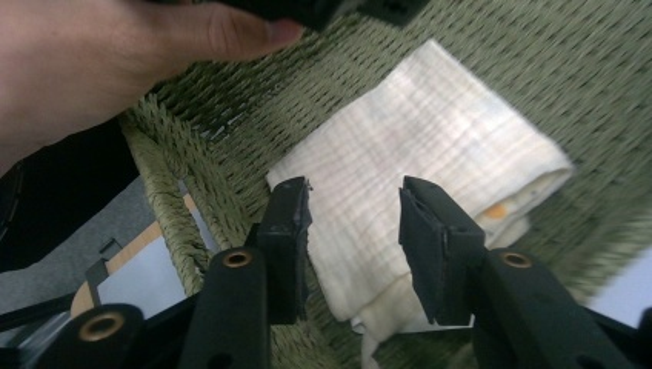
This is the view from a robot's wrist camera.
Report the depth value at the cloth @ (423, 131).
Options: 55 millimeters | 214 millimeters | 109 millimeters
214 millimeters
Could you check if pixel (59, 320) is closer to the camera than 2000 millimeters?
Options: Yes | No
Yes
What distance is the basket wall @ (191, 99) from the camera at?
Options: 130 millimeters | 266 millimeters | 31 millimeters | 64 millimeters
266 millimeters
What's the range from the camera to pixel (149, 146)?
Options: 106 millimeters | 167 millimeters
167 millimeters
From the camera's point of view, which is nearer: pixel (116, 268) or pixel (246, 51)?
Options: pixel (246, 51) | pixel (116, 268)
pixel (246, 51)
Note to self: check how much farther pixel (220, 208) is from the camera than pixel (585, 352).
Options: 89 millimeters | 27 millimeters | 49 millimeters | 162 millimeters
162 millimeters
